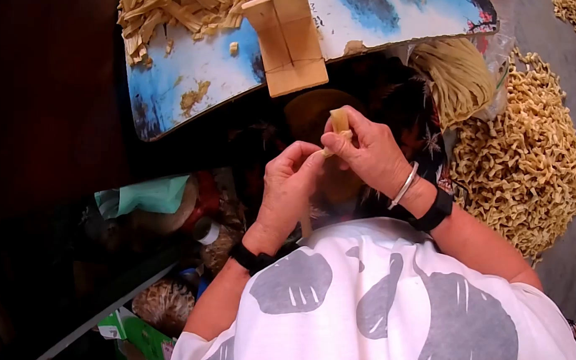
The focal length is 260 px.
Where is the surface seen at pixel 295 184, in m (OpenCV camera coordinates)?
(0.009, 0.006, 0.311)

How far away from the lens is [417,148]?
1.277 ft

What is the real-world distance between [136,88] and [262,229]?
312 millimetres

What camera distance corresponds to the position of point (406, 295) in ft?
0.580

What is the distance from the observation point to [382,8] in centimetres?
27.5

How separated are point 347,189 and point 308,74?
376 mm

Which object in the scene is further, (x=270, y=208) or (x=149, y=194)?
(x=149, y=194)

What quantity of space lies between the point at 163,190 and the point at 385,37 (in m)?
0.608

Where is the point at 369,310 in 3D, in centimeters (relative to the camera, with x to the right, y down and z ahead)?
(7.2, 11.6, 20.0)

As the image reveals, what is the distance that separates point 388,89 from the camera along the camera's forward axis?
41.4cm

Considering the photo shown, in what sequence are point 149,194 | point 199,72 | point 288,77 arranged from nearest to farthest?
point 288,77 < point 199,72 < point 149,194

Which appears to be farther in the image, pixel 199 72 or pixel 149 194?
pixel 149 194

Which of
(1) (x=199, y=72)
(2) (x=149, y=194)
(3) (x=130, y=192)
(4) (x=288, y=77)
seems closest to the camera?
(4) (x=288, y=77)

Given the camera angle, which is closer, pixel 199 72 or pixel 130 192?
pixel 199 72

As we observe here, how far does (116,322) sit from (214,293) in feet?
2.236

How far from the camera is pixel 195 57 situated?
329 millimetres

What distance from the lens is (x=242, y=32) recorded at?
1.025 feet

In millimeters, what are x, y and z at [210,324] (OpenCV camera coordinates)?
(-104, 177, 277)

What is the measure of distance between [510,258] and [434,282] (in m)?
0.153

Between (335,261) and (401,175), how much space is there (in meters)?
0.125

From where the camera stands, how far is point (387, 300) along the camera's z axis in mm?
201

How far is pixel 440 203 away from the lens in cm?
25.4

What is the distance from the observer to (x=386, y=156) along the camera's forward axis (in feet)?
0.913
